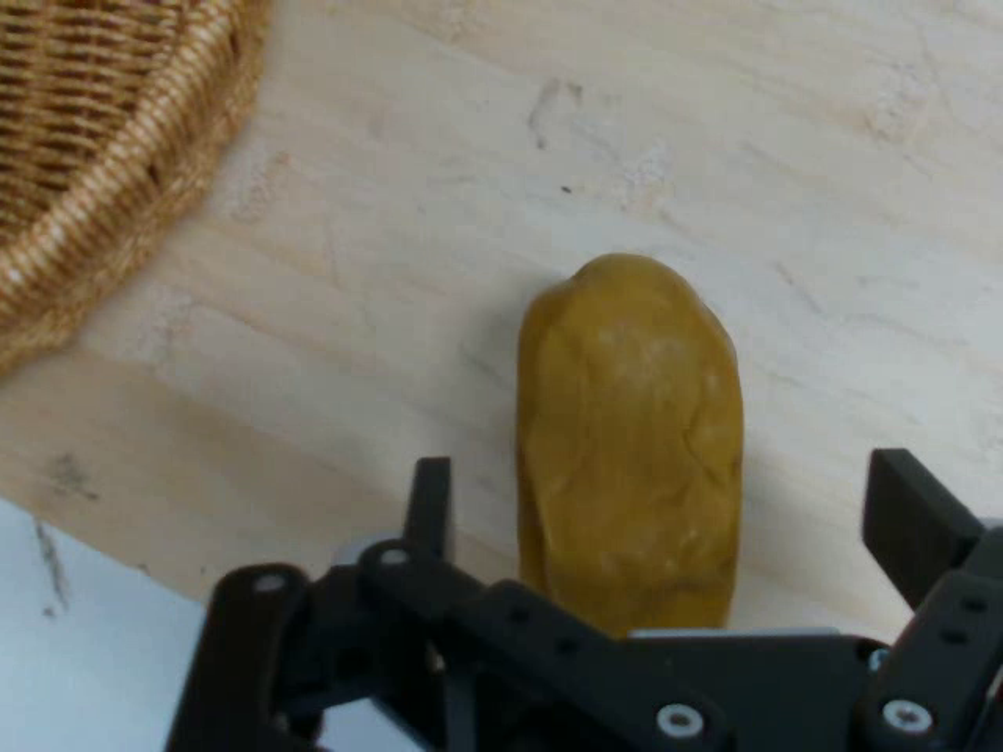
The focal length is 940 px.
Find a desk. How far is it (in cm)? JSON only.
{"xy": [77, 658], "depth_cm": 24.9}
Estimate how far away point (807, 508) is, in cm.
23.4
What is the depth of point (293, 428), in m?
0.24
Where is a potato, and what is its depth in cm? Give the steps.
Pixel: (632, 437)
Edge pixels: (516, 445), (743, 445)
Apparent size = 743 - 516 = 227 px
Real size: about 4.5 cm
Distance from the camera = focal length * real size / apparent size = 940 * 4.5 / 227 = 18.6 cm
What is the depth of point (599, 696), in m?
0.10
